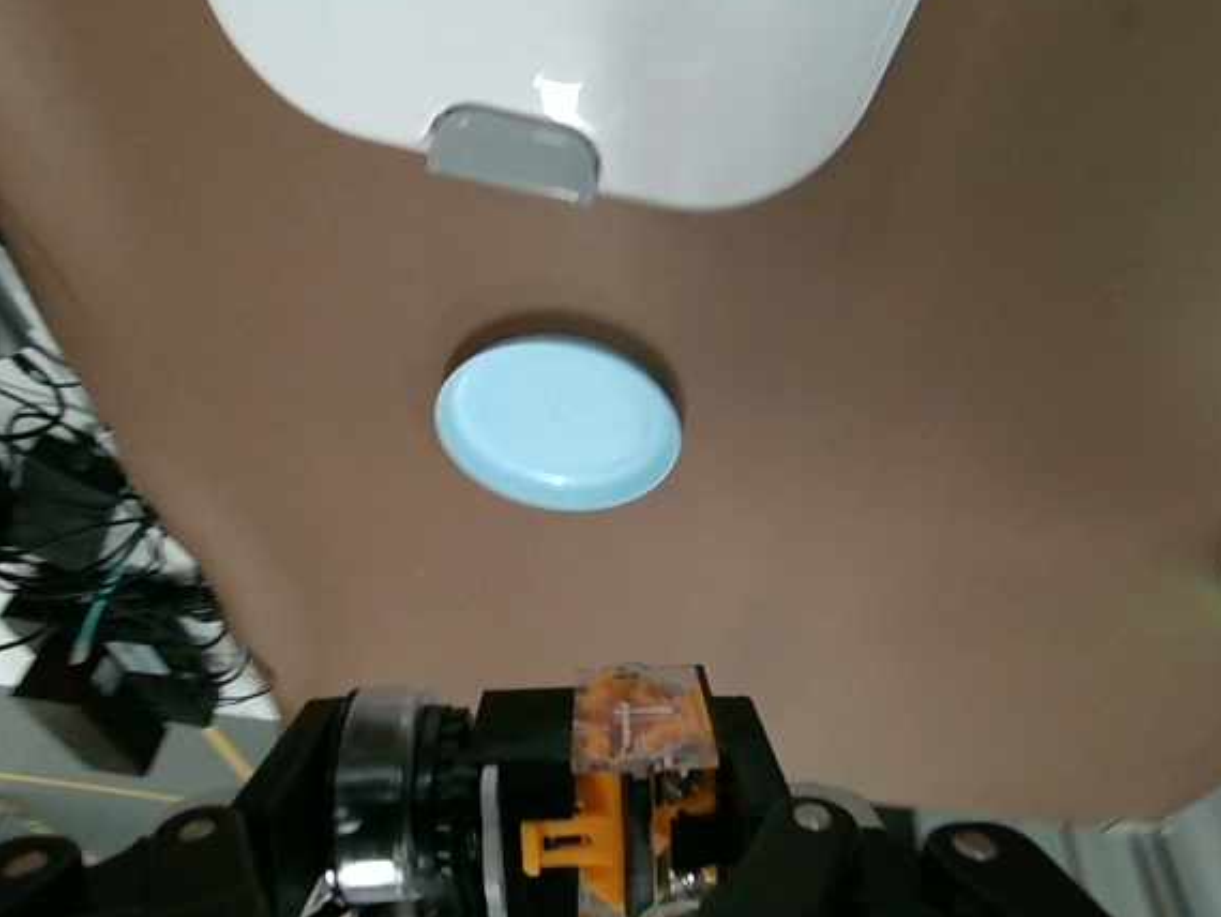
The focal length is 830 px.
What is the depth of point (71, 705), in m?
0.974
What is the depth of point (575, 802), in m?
0.128
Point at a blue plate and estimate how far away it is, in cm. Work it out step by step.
Position in the image: (558, 423)
Edge pixels: (435, 412), (681, 432)
Apparent size = √((681 - 435)² + (432 - 412)²) = 247 px
Real size ≈ 19.0 cm
Distance from the camera = focal length · real size / apparent size = 830 · 19.0 / 247 = 63.8 cm
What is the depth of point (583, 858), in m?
0.127
